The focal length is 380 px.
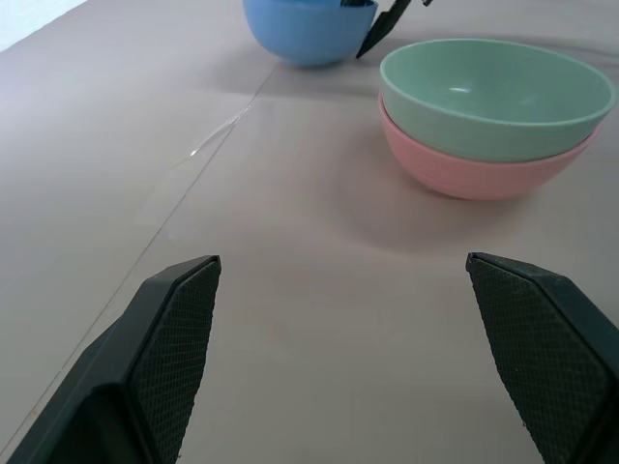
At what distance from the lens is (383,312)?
8.46 inches

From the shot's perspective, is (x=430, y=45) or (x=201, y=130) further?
(x=201, y=130)

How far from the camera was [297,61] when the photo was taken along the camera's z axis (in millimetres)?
400

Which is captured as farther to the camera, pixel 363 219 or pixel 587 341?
pixel 363 219

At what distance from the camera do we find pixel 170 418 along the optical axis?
0.07 meters

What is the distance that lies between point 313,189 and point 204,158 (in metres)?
0.11

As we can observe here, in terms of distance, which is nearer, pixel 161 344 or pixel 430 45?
pixel 161 344

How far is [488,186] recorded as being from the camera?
230mm

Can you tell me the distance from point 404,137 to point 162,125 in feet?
0.84

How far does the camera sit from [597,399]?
0.192 feet

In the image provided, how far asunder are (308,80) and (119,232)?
0.815 ft

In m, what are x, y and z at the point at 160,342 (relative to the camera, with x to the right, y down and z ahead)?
(-0.025, 0.018, 0.064)

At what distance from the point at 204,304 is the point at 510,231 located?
8.73 inches

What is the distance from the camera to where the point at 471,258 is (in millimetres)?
102

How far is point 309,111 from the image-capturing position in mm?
367

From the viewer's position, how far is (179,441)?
2.81 inches

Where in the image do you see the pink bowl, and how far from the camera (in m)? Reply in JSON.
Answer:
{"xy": [474, 169], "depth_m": 0.221}

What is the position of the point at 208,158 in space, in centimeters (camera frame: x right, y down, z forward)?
(-8.9, -6.7, 33.6)
